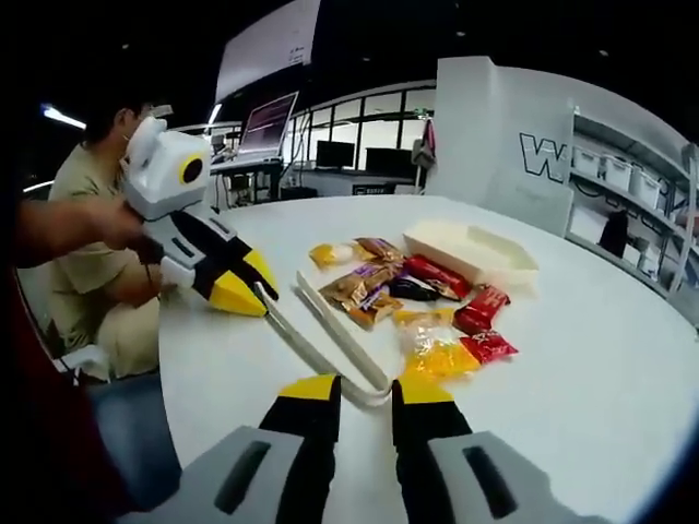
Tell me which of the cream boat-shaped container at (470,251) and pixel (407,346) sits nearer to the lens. pixel (407,346)
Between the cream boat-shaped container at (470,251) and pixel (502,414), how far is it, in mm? 287 millimetres
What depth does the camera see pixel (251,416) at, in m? 0.098 metres
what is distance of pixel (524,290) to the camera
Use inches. 10.1 inches
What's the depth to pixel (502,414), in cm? 10.5 centimetres
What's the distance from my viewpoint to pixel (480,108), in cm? 182.8 centimetres
